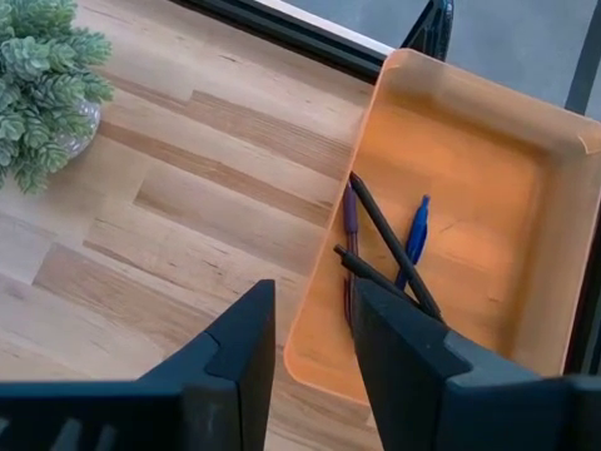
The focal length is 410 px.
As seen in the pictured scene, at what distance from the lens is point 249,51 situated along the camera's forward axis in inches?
14.48

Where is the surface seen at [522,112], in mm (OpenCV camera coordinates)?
(182, -93, 340)

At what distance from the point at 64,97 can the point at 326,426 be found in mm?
301

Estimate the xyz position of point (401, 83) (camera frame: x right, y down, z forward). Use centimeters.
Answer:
(8.5, -12.1, 35.0)

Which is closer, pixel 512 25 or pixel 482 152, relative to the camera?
pixel 482 152

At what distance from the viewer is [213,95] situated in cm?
35.6

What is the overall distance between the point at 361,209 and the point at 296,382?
0.501 feet

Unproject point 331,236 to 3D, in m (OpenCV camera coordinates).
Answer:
(0.026, 0.009, 0.349)

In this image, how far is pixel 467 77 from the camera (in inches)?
12.96

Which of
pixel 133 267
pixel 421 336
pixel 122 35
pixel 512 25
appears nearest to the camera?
pixel 421 336

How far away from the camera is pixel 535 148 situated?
371 millimetres

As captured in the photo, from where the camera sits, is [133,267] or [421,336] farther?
[133,267]

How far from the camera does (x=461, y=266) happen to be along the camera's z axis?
35.8cm

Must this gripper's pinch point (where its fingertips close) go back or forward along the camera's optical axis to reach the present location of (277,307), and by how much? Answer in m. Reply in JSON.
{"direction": "forward", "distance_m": 0.223}

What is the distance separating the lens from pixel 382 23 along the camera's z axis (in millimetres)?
1291

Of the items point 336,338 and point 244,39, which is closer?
point 336,338

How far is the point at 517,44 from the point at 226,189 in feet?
4.879

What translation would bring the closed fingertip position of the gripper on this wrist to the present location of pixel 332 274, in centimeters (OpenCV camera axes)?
(2.1, 2.3, 23.3)

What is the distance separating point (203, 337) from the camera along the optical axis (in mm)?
70

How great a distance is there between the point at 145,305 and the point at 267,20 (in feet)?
0.875

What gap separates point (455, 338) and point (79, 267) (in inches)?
12.55

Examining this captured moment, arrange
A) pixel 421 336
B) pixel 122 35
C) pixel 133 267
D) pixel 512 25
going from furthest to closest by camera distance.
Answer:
pixel 512 25, pixel 122 35, pixel 133 267, pixel 421 336

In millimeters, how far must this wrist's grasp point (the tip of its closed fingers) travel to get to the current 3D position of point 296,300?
230

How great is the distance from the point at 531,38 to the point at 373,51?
1403 mm

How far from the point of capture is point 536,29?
4.782ft

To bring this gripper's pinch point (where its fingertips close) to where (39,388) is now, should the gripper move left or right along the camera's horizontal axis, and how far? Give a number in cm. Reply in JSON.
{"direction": "left", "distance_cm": 2.8}

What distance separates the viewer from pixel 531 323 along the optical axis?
340 millimetres
